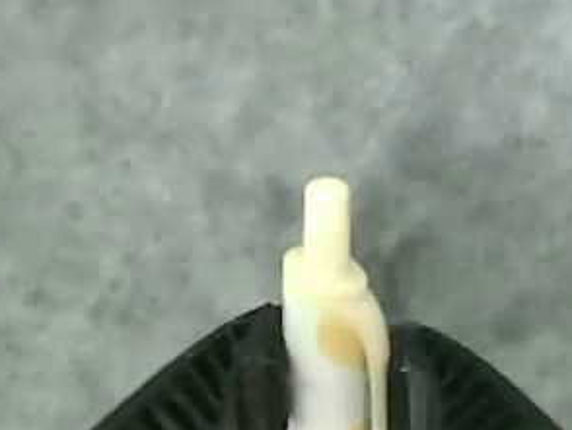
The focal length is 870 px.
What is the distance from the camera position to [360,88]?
11.9 cm

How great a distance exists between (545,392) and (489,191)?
0.120ft

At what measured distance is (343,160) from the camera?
124 mm

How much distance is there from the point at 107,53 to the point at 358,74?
34mm

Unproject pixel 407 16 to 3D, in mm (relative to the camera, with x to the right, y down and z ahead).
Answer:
(16, -26, 114)

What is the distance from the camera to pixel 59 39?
4.77 inches

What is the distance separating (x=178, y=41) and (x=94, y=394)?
0.061 meters

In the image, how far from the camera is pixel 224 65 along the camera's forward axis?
0.394 feet

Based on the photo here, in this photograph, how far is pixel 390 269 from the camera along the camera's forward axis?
0.429ft

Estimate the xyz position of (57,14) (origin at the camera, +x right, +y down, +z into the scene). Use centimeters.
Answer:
(-3.0, -2.6, 12.0)

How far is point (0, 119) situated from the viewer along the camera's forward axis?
12.8 centimetres

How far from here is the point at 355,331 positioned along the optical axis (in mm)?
117

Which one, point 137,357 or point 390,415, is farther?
point 137,357

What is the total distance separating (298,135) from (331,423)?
40mm

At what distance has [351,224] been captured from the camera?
0.128 metres

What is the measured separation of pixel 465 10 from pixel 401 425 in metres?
0.056

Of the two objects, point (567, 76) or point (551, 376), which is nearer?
point (567, 76)

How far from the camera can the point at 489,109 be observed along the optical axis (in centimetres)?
11.8

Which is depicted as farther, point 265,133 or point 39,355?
point 39,355

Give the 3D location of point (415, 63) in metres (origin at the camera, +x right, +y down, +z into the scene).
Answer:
(0.017, -0.021, 0.117)
